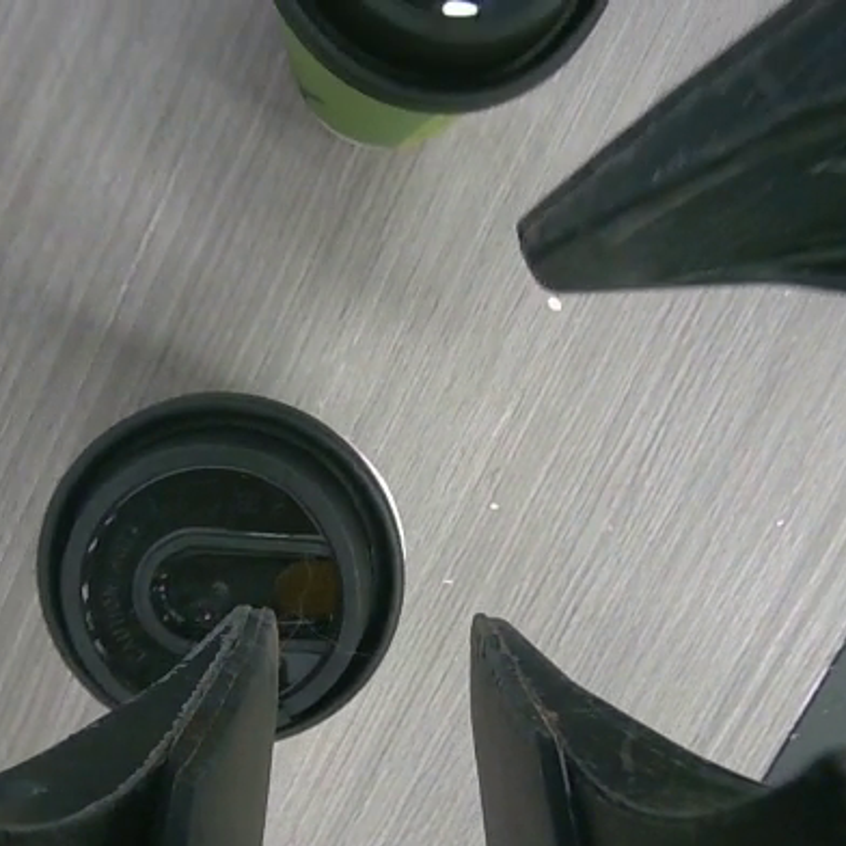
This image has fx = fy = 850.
Input: how far is the hand from the cup @ x=385, y=70 at the finger tips
(in millimeters) Leave out the unit.
Output: 130
